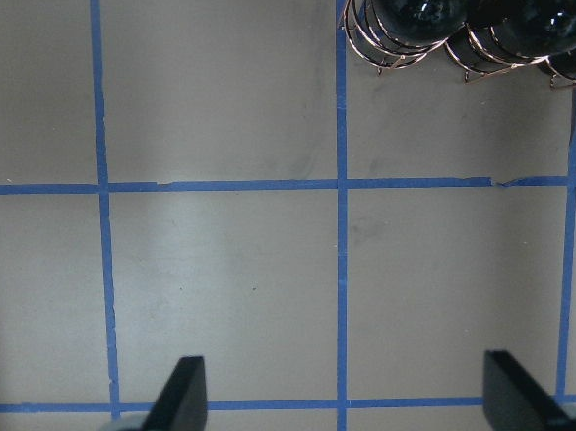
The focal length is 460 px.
How far apart are the fingertips and the bottle near (540, 13)? A rough figure will do.
About 26 cm
